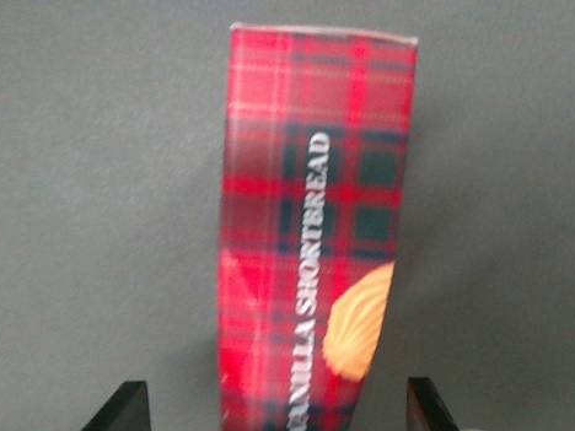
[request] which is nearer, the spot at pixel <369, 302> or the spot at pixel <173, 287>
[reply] the spot at pixel <369, 302>
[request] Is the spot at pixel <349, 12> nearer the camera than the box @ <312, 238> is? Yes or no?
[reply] no
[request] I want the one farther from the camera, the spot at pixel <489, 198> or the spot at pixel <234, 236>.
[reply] the spot at pixel <489, 198>
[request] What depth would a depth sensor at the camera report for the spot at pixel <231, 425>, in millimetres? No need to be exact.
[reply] about 109 mm
